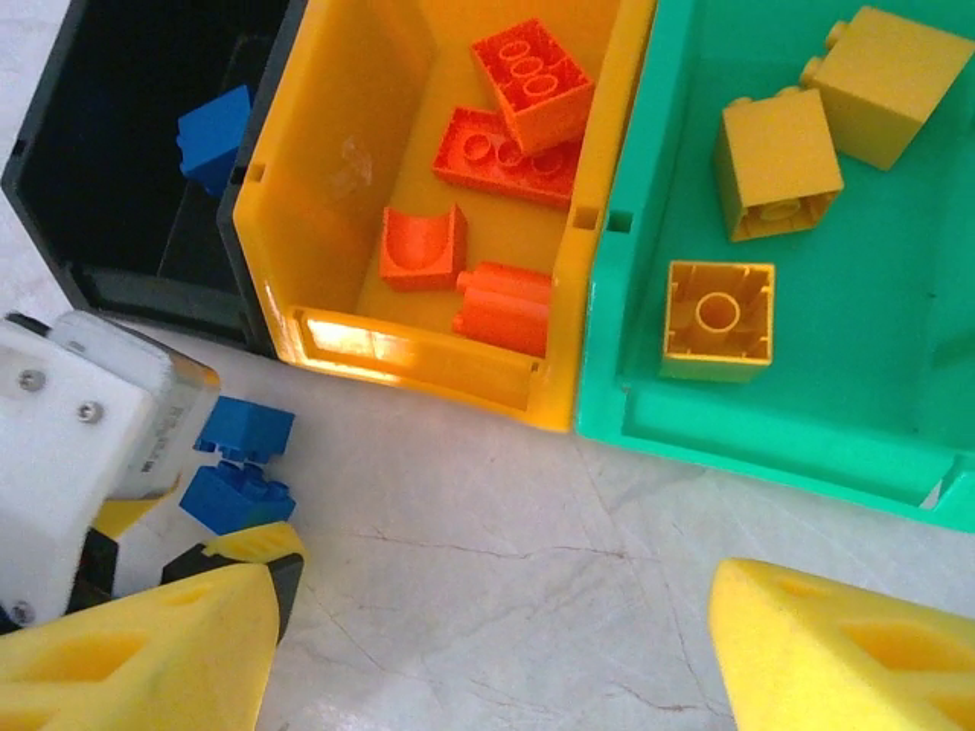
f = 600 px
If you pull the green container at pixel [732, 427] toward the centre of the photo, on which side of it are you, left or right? left
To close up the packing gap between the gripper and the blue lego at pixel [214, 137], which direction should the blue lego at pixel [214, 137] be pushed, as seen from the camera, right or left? right
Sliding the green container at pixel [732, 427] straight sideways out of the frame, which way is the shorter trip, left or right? right
